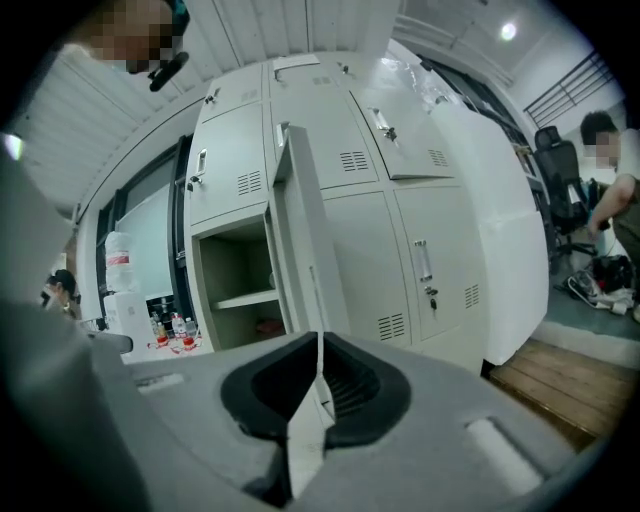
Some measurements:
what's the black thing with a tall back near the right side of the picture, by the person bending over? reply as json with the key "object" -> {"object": "office chair"}
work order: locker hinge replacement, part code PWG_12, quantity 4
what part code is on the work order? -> it's PWG_12
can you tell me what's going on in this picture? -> a wide, fisheye view from a gripper facing a bank of pale metal lockers with one door open, with a few people around the room.
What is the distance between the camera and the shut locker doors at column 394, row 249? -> Roughly 35.4 centimeters
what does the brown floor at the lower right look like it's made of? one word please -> wood
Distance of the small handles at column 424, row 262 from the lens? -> Roughly 35.0 centimeters
